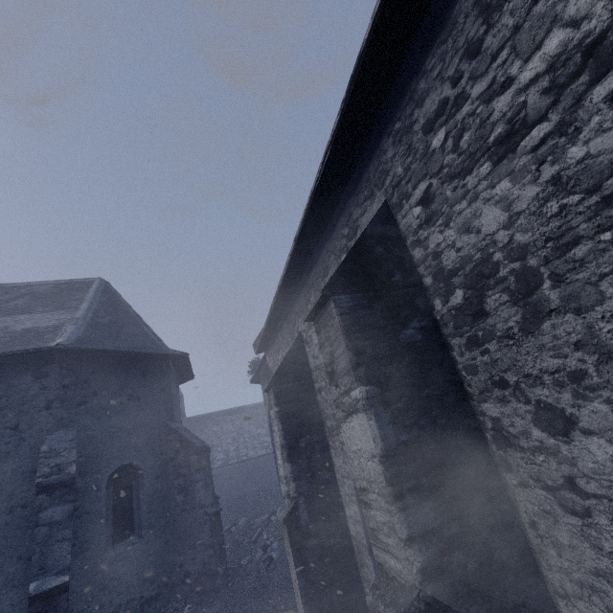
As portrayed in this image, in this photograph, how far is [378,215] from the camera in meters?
3.57

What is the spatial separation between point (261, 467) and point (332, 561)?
29.9 m

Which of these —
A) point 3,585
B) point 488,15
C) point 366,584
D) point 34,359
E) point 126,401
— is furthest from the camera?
point 126,401

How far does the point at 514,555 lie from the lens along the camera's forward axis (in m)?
2.41

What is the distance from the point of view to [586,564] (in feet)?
6.86

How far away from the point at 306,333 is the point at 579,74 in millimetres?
5879

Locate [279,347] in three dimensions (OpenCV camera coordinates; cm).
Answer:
(-86, 129, 969)

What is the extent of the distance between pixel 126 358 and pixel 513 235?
35.7 ft

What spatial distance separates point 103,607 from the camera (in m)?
7.18

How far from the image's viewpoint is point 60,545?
6.25m

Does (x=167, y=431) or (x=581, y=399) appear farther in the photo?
(x=167, y=431)

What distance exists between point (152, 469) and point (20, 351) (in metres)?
4.83

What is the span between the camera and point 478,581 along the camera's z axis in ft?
7.41

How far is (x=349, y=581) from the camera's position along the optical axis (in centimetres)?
560

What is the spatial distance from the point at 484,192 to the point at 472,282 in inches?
29.4

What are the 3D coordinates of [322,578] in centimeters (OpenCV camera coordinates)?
(28, 490, 552)

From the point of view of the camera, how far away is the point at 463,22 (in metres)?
2.53

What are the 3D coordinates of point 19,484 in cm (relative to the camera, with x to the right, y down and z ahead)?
(-671, 415, 716)

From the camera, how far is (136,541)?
8195mm

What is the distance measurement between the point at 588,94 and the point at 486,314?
5.10ft

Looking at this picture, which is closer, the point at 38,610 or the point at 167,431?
the point at 38,610

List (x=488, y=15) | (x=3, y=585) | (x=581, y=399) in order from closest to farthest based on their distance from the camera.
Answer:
1. (x=581, y=399)
2. (x=488, y=15)
3. (x=3, y=585)

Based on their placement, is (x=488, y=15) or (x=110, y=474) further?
(x=110, y=474)
